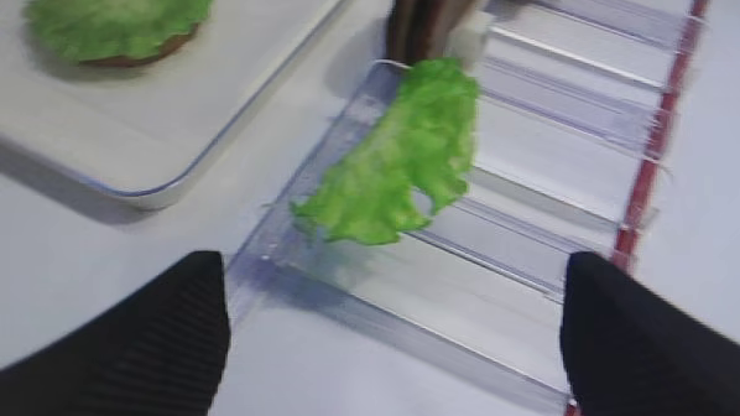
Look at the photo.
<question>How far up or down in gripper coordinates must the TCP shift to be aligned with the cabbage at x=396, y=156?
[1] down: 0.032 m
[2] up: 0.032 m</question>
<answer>1</answer>
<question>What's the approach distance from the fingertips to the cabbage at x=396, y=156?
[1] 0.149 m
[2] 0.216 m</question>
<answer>1</answer>
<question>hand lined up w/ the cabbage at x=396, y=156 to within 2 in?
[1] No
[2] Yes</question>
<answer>2</answer>
